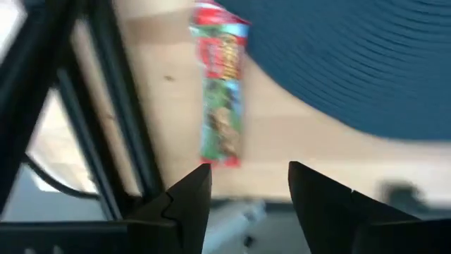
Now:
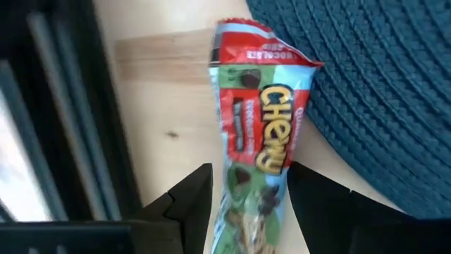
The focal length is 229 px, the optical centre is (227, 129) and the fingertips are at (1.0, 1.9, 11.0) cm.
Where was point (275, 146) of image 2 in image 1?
[231, 66]
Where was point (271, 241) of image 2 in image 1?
[236, 128]
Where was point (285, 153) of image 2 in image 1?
[236, 70]
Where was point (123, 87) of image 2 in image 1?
[132, 51]
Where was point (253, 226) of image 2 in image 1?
[222, 116]
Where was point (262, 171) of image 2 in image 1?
[225, 80]
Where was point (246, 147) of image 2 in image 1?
[216, 68]
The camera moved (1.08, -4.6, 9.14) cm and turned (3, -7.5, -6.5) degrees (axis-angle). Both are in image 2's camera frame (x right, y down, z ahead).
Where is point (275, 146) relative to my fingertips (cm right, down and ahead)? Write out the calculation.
Same point in image 1: (231, 66)
Lens distortion: small
Corrected for the turn = (231, 66) rotated by (-3, 7.5, 6.5) degrees = (267, 81)
Parallax in y = 81 - 146 = -65 px
Pixels from centre = 81 - 129 = -48 px
Depth = (focal length * move down - pixels from centre * move ahead) / parallax = (229 * (-4.6) - (-48) * 9.14) / (-65) = (-1053.4 - (-438.72)) / (-65) = -614.68 / (-65) = 9.5 cm
Right of the camera = (x - centre x) * depth / focal length = (275 - 227) * 9.5 / 229 = 2.0 cm
Down from the camera = (y - centre y) * depth / focal length = (146 - 129) * 9.5 / 229 = 0.7 cm
From the fingertips = (right, down, depth) - fingertips = (2.0, 0.7, 9.5) - (1.0, 1.9, 11.0) = (1.0, -1.2, -1.5) cm
Is that point where the fingertips would close? maybe
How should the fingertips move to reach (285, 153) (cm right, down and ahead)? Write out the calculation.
Same point in image 1: (236, 70)
Lens distortion: small
Corrected for the turn = (236, 70) rotated by (-3, 7.5, 6.5) degrees = (272, 85)
Parallax in y = 85 - 153 = -68 px
Pixels from centre = 85 - 129 = -44 px
Depth = (focal length * move down - pixels from centre * move ahead) / parallax = (229 * (-4.6) - (-44) * 9.14) / (-68) = (-1053.4 - (-402.16)) / (-68) = -651.24 / (-68) = 9.6 cm
Right of the camera = (x - centre x) * depth / focal length = (285 - 227) * 9.6 / 229 = 2.4 cm
Down from the camera = (y - centre y) * depth / focal length = (153 - 129) * 9.6 / 229 = 1.0 cm
From the fingertips = (right, down, depth) - fingertips = (2.4, 1.0, 9.6) - (1.0, 1.9, 11.0) = (1.4, -0.9, -1.4) cm
Is that point where the fingertips would close? maybe
